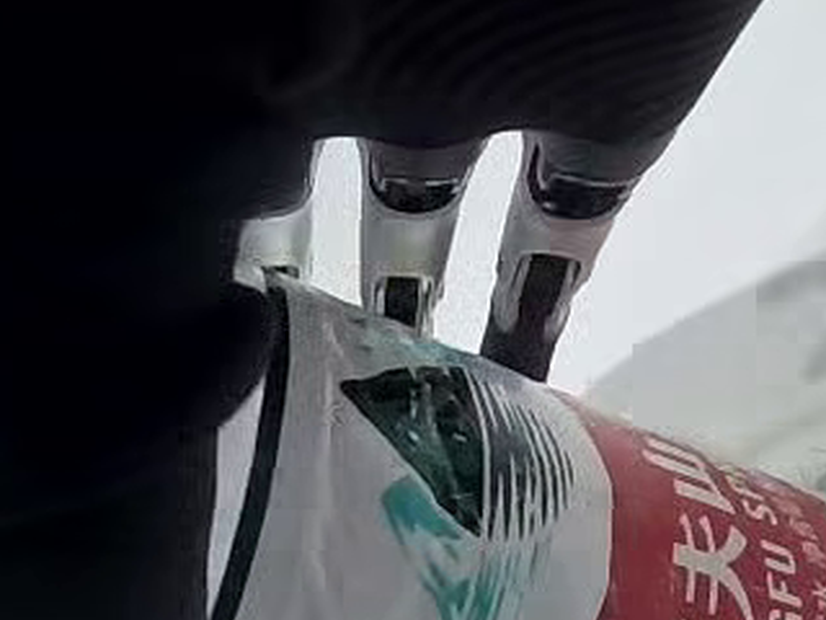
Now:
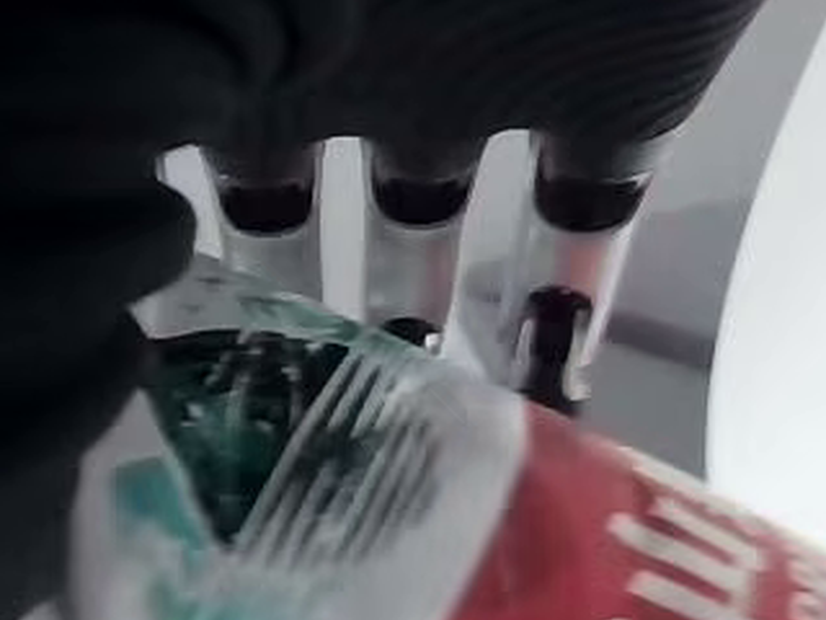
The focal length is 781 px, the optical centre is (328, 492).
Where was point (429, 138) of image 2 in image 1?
on the gripper
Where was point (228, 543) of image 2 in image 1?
moved
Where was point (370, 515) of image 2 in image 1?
moved
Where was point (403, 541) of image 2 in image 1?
moved
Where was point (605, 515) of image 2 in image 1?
moved
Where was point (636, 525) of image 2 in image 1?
moved
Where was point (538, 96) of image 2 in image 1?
on the gripper
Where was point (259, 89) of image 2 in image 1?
on the gripper
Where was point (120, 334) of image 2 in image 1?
on the gripper
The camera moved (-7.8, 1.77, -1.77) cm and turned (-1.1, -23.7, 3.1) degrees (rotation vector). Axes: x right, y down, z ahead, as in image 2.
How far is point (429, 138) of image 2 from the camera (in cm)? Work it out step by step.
In image 1: it moves with the camera, so can't triangulate
Depth ≈ 8.6 cm
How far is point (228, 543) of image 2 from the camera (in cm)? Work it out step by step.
In image 1: it moved, so can't triangulate
Depth ≈ 8.4 cm
